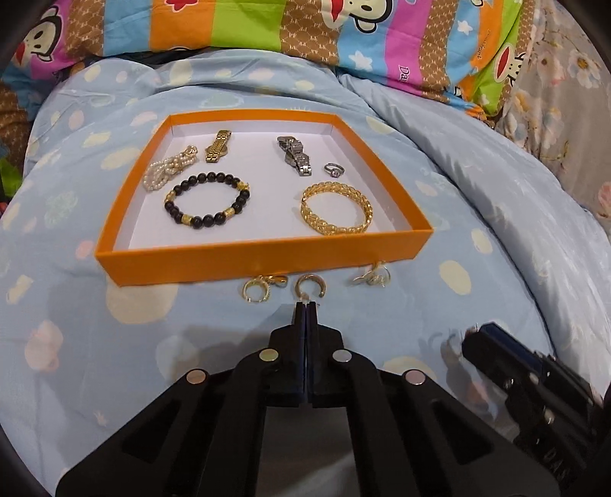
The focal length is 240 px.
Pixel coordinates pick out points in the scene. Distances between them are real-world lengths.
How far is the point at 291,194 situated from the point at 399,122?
28.1 cm

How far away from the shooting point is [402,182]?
0.234 m

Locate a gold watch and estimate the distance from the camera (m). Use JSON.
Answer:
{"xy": [217, 146], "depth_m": 0.209}

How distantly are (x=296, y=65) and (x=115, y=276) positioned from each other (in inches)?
17.85

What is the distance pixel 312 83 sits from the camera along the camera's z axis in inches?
14.10

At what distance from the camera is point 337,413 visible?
92 millimetres

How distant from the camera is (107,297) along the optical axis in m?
0.104

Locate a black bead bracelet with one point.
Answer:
[206,204]

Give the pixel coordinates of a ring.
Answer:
[334,169]

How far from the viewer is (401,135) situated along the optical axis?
31.9 centimetres

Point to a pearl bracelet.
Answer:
[168,171]

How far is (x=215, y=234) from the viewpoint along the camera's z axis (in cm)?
14.8

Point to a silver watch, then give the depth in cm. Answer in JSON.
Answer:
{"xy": [294, 155], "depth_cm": 21.5}

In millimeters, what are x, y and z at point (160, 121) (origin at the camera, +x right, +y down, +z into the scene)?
(-206, -180, 251)

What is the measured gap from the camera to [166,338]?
10.1cm

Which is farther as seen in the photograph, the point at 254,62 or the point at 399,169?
the point at 254,62

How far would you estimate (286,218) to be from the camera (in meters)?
0.168

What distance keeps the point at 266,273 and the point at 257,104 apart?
1.007ft

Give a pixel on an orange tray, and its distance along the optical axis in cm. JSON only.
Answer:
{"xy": [263, 258], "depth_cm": 12.2}

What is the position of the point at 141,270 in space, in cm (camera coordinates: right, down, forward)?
(-8.9, 1.2, 10.5)

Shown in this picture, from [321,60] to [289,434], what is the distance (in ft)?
2.003

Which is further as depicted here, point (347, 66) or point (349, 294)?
point (347, 66)

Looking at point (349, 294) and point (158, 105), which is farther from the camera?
point (158, 105)
